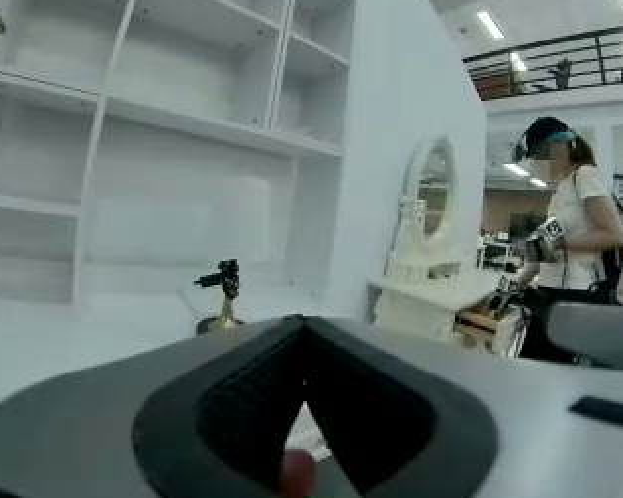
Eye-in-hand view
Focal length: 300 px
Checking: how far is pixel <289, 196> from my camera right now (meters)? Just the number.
1.114
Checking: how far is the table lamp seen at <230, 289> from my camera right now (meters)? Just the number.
0.669
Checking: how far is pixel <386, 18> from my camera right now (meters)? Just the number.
1.240
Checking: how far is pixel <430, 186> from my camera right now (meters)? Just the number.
1.822
